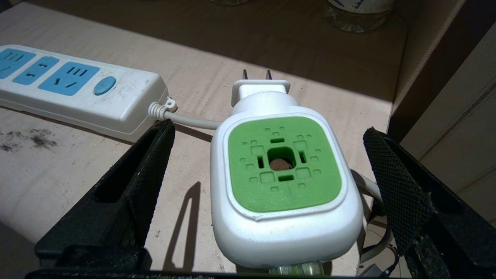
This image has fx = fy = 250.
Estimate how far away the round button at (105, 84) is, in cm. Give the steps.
Actual size ≈ 1.9 cm
Edge pixels: (94, 93), (114, 78)
Size in the image = √((114 − 94)² + (93 − 78)²) = 25 px
Distance from the camera = focal length × actual size / size in the image = 250 × 1.9 / 25 = 19.0 cm
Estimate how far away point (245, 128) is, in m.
0.095
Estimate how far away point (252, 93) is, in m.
0.116
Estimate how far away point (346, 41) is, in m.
0.258
